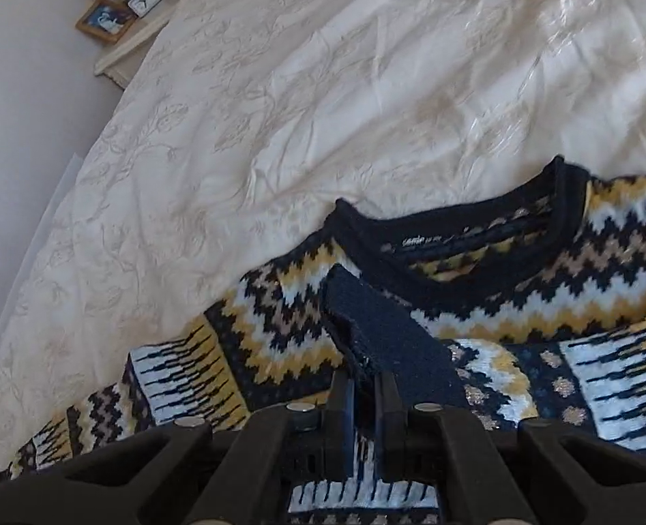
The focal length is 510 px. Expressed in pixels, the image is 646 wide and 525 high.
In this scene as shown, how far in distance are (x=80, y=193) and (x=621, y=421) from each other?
78.9 centimetres

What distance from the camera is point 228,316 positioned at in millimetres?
429

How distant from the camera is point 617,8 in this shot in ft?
1.133

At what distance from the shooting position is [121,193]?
0.685m

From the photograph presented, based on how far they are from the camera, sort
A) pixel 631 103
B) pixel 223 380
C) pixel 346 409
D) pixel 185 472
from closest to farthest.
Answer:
pixel 185 472
pixel 346 409
pixel 631 103
pixel 223 380

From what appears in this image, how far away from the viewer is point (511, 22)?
0.430 meters

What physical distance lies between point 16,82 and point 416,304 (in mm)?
1605

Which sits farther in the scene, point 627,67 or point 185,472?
point 627,67

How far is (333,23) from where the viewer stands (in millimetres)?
587

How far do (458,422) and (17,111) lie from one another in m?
1.711

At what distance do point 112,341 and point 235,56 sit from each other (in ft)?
1.536

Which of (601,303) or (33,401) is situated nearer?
(601,303)

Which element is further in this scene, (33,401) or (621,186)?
(33,401)

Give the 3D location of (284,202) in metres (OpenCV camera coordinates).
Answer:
(-0.034, -0.052, 0.447)

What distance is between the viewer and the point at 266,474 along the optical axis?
7.3cm

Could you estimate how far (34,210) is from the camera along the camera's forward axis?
1.389m

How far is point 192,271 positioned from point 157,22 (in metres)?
1.263

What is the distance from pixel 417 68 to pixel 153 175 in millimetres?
387

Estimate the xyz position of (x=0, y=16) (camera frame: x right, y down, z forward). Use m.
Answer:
(-1.103, -0.820, 1.314)

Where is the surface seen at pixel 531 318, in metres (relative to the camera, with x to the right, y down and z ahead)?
(0.127, 0.034, 0.293)

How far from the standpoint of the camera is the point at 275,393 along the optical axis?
0.377m

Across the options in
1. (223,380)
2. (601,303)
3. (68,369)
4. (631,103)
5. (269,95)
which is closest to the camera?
(601,303)

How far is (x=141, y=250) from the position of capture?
1.926 ft
